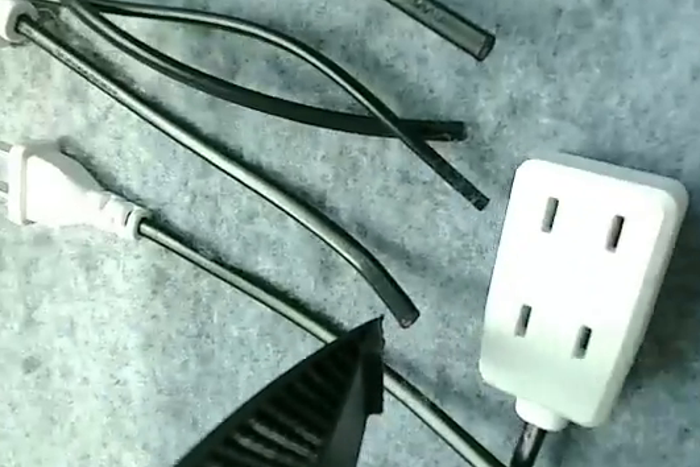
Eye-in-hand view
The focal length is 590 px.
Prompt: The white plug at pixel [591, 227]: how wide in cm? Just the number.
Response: 2.8

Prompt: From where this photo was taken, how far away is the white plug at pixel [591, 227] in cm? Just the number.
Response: 10.2

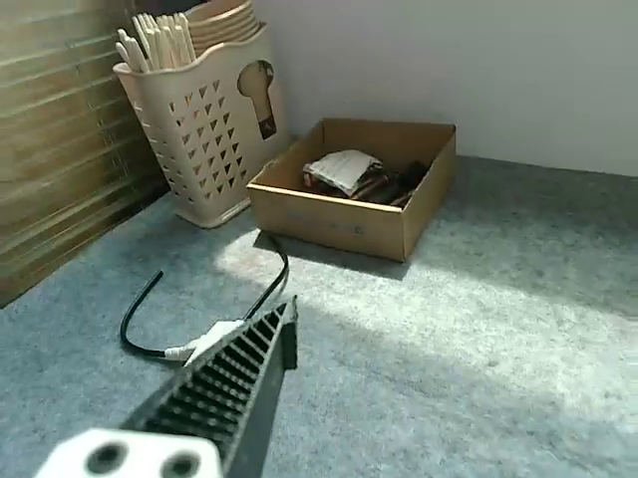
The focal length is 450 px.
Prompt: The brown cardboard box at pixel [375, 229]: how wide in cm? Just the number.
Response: 18.1

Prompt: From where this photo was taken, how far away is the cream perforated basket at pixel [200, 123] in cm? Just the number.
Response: 40.8

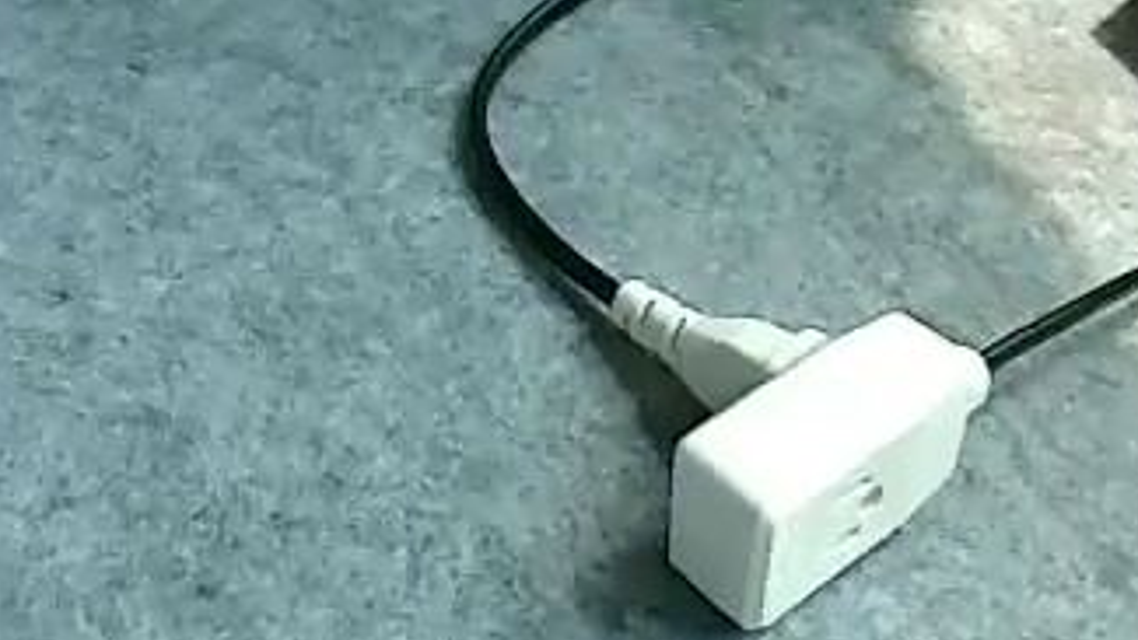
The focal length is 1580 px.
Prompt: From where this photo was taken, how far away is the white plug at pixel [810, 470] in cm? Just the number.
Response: 22.3

